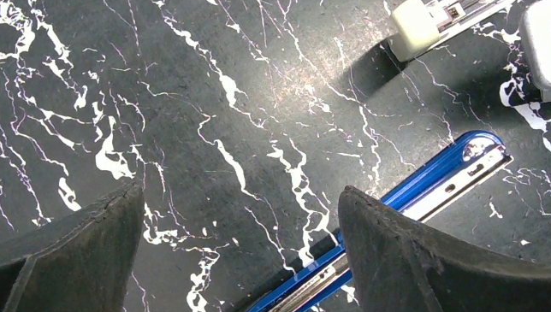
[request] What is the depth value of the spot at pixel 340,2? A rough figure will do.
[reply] 315 millimetres
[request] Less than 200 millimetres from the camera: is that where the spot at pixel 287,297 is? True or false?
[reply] false
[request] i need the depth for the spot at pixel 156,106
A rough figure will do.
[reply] 321 millimetres
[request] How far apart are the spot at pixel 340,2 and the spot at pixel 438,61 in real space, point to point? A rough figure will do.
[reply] 96 millimetres
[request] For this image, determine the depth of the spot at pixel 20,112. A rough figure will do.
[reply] 324 millimetres
